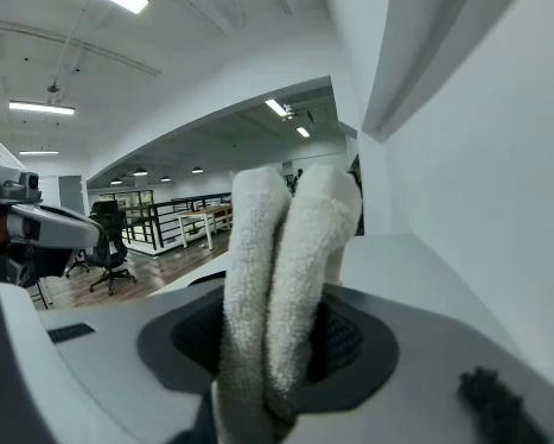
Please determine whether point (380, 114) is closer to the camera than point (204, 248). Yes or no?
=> Yes
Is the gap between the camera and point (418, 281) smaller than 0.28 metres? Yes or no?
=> No
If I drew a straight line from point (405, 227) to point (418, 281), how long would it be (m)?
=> 0.66 metres
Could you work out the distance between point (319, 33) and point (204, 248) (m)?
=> 3.88 metres
